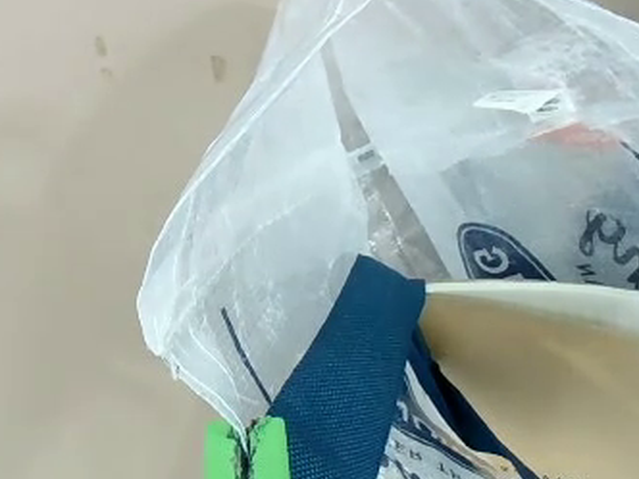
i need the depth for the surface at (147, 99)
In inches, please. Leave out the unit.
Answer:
12.9
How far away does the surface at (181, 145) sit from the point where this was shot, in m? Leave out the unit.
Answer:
0.334
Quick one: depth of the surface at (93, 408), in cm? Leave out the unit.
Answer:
33.4
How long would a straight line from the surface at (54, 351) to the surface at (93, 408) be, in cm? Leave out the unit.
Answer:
3.6
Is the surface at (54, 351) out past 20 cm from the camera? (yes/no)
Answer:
Yes
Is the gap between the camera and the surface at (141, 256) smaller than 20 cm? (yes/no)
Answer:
No
